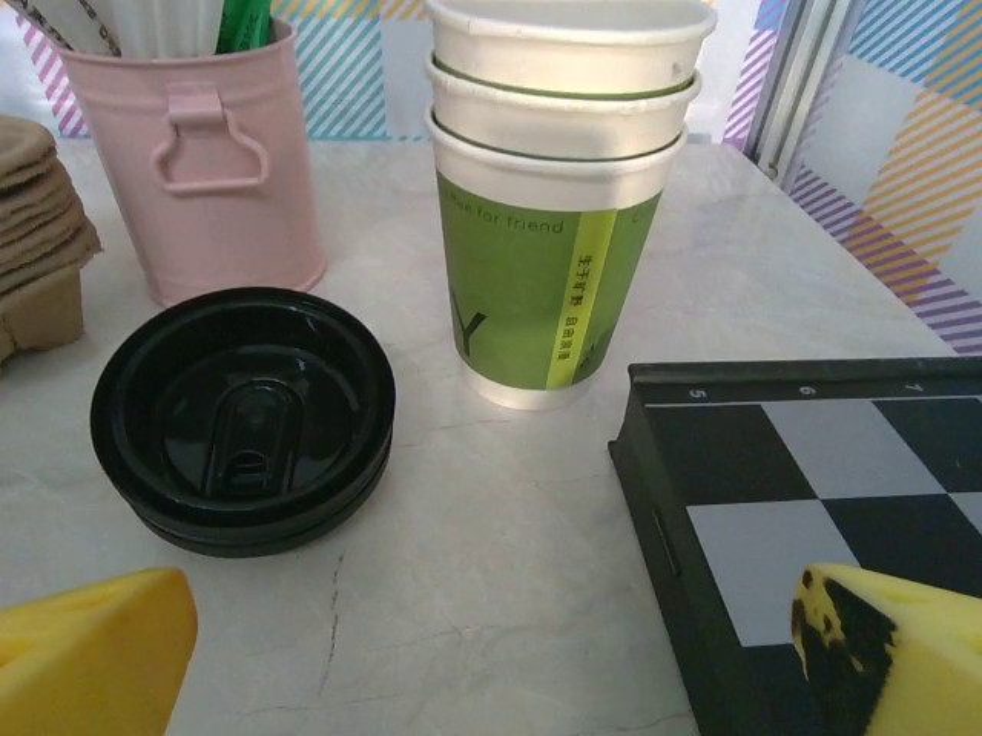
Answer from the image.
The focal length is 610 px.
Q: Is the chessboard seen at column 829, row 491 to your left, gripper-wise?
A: No.
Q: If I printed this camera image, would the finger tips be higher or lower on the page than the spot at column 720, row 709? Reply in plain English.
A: The finger tips are higher in the camera image.
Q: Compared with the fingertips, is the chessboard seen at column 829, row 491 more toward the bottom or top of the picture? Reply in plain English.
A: The chessboard seen at column 829, row 491 is closer to the top edge than the fingertips.
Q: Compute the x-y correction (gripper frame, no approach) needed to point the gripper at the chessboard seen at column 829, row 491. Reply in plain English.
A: Move the gripper 3.9 inches right and 1.4 inches down.
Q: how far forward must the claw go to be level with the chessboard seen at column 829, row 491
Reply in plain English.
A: 2.9 inches in the pointing direction.
